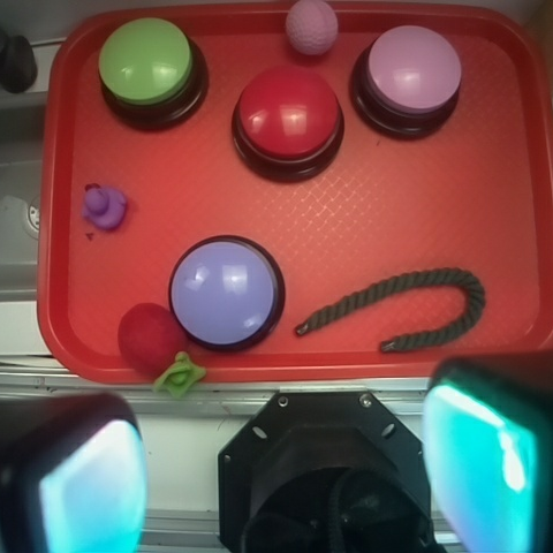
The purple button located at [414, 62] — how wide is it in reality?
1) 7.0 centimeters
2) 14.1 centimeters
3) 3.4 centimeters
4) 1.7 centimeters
1) 7.0 centimeters
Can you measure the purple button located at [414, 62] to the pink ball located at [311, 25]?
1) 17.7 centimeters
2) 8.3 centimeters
2) 8.3 centimeters
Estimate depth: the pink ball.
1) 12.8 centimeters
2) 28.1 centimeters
2) 28.1 centimeters
